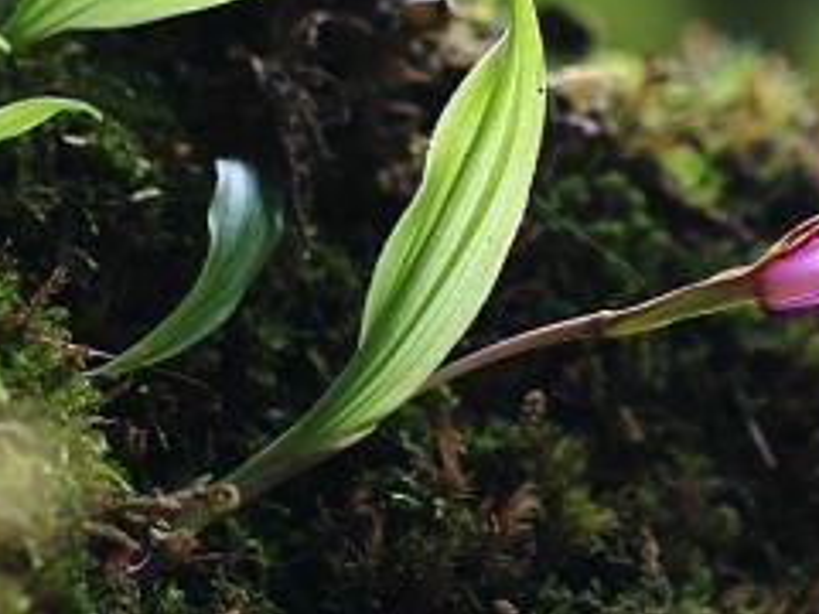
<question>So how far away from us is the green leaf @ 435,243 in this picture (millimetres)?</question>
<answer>281 mm</answer>
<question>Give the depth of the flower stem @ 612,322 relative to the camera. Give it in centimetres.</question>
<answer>28.3 cm</answer>
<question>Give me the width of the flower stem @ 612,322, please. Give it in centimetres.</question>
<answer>0.3 cm</answer>
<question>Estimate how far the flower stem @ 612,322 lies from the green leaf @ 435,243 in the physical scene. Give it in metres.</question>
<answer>0.019 m</answer>
